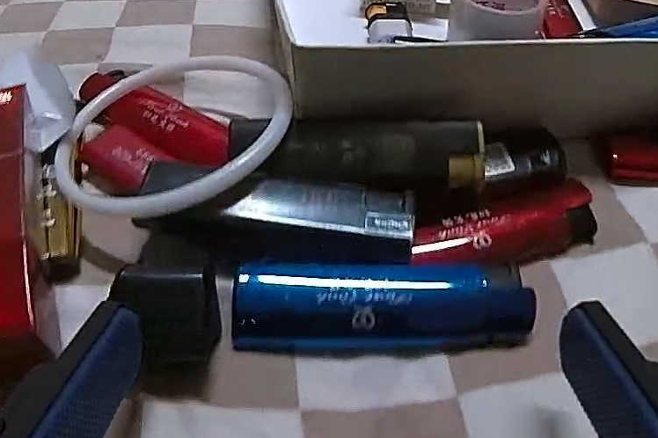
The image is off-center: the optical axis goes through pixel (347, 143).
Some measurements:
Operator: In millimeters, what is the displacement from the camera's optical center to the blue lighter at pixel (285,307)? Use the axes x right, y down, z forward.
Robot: (-15, 38, 132)
